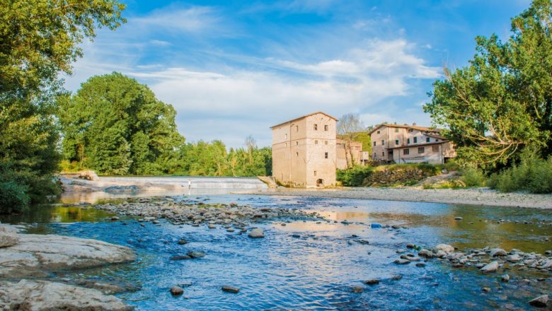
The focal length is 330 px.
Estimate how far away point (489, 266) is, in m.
5.574
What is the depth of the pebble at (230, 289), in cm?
476.6
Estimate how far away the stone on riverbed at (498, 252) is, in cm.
657.4
